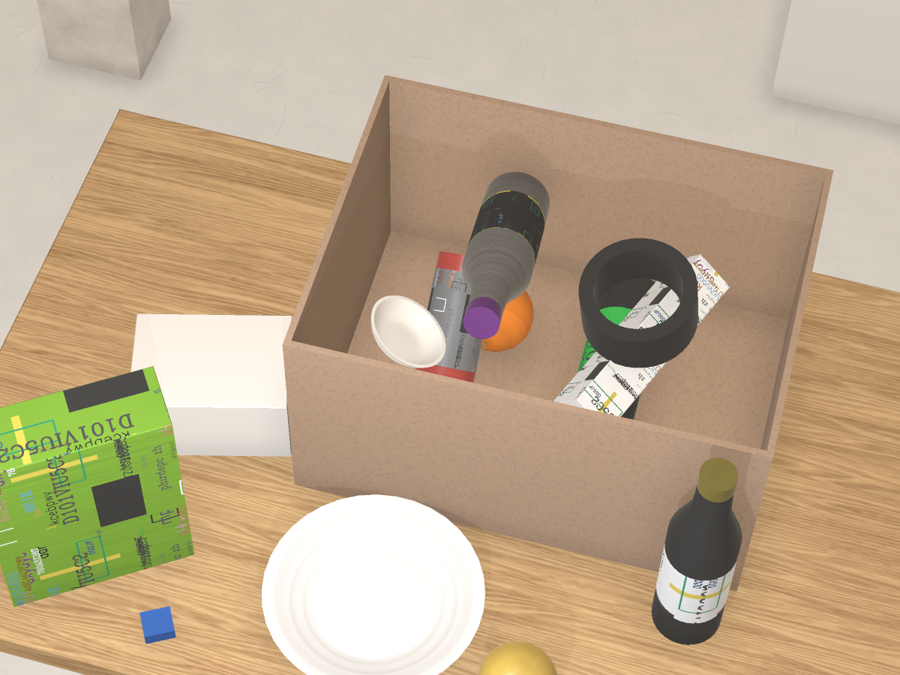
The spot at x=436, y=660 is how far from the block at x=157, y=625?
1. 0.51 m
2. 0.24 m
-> 2.
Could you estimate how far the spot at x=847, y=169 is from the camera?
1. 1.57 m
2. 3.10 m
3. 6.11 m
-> 2.
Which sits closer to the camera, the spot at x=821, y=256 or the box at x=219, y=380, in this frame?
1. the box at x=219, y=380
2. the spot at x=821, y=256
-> 1.
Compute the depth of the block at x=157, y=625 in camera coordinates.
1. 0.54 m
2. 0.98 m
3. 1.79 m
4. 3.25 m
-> 3.
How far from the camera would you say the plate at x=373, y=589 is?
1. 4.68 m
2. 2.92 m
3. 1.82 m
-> 3.
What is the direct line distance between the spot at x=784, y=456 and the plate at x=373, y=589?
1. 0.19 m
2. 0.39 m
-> 2.
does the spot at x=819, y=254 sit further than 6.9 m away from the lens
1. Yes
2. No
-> 2.
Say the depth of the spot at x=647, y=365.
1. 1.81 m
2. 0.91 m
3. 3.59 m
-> 1.
